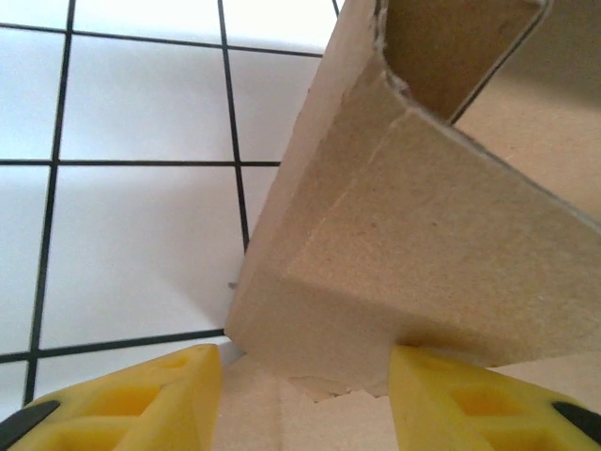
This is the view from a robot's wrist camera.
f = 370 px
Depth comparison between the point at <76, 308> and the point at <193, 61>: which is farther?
point at <193, 61>
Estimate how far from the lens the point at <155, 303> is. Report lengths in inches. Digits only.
7.3
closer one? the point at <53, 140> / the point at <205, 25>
point at <53, 140>
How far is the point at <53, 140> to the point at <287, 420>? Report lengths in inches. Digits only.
7.7
